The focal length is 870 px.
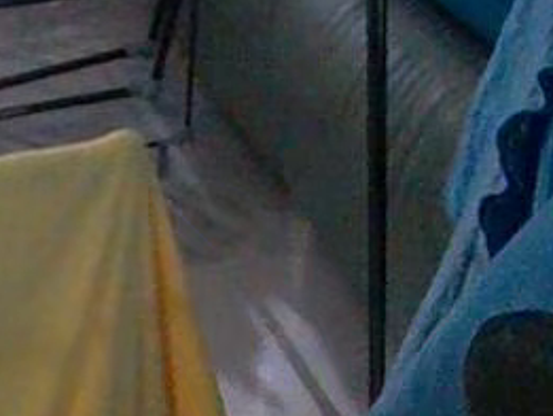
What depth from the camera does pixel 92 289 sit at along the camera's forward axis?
0.872 ft

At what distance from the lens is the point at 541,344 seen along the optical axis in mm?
92

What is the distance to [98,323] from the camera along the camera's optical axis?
266 millimetres

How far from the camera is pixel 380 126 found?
0.796 meters

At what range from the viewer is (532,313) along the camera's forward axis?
9.9 cm

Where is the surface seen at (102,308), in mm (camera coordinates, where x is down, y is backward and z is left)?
(32, -267, 54)

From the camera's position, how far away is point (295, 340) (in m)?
1.024

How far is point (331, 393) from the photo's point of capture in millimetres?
973

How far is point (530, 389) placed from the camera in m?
0.091

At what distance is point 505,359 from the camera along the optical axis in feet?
0.317
